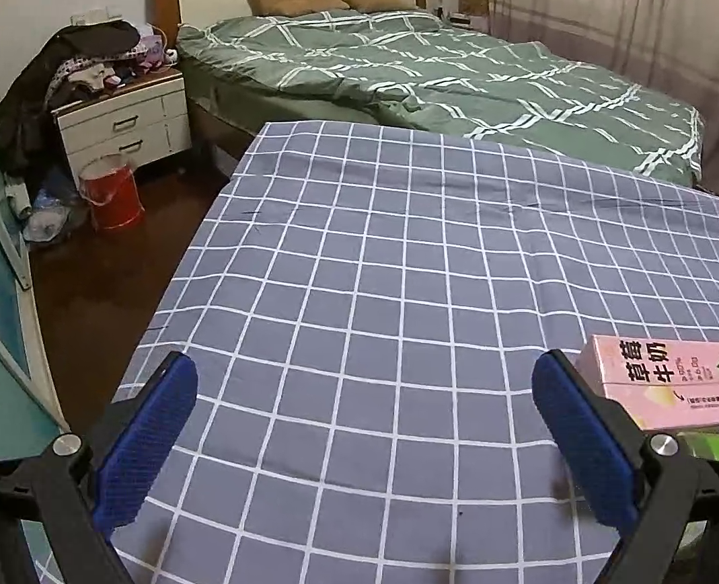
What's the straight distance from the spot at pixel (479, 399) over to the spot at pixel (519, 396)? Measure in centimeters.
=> 2.0 cm or so.
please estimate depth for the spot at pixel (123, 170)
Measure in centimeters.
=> It's about 134.7 cm away.
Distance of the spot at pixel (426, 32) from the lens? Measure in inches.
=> Close to 73.3 in.
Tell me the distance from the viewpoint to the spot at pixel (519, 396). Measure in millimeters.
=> 185 mm.
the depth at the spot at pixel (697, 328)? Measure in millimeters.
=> 214 mm.
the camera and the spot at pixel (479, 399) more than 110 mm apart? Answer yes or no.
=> yes
